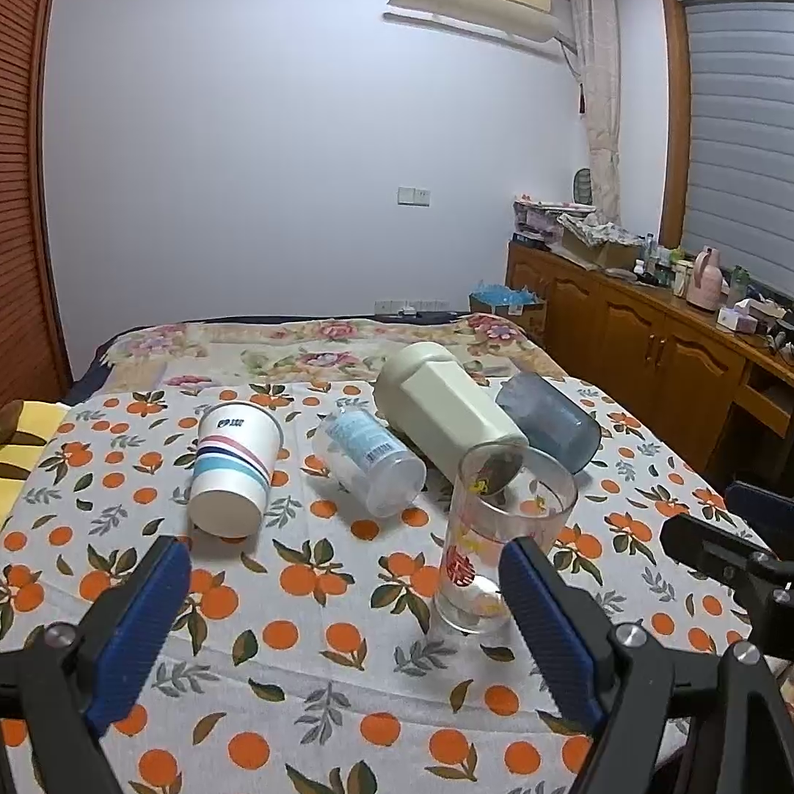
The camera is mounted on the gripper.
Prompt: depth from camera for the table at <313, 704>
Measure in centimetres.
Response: The z-distance from the camera to the table at <313, 704> is 20.3 cm.

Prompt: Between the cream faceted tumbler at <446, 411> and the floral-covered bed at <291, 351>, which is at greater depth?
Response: Measured from the camera, the farther of the cream faceted tumbler at <446, 411> and the floral-covered bed at <291, 351> is the floral-covered bed.

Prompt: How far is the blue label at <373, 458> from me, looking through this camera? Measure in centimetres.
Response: Along the camera's viewing axis, the blue label at <373, 458> is 31.7 cm out.

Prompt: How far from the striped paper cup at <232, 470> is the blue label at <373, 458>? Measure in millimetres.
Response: The distance of the blue label at <373, 458> from the striped paper cup at <232, 470> is about 98 mm.

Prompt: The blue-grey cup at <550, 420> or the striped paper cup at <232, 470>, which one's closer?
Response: In the comparison between the striped paper cup at <232, 470> and the blue-grey cup at <550, 420>, the closer to the camera is the striped paper cup.

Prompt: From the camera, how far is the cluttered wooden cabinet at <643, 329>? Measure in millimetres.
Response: The cluttered wooden cabinet at <643, 329> appears at a camera distance of 1415 mm.

